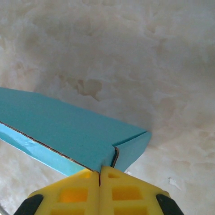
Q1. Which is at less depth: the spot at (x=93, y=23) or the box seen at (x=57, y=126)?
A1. the box seen at (x=57, y=126)

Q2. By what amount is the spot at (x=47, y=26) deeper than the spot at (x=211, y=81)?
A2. 3.3 inches

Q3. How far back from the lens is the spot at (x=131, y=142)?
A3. 5.6 inches

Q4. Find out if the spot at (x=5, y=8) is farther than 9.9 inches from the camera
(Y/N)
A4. Y

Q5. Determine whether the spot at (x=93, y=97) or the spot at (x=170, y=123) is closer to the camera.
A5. the spot at (x=170, y=123)

